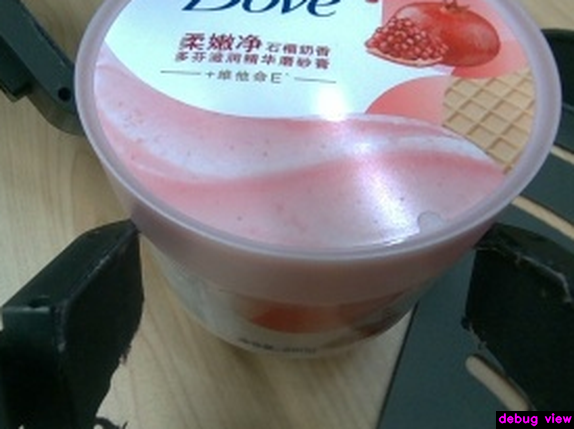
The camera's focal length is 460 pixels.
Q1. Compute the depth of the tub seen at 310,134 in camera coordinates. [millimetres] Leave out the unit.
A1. 73

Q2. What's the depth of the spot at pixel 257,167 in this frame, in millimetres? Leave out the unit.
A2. 70

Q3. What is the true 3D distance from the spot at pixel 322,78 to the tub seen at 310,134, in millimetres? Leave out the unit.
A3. 12

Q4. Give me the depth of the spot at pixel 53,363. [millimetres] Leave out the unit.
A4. 60

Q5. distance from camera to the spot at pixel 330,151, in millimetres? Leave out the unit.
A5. 72

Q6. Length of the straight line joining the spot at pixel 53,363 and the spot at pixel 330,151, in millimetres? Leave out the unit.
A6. 51

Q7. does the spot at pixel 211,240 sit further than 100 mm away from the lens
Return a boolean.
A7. False

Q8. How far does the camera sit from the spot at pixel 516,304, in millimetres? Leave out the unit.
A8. 81

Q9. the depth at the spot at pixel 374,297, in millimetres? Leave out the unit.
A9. 76

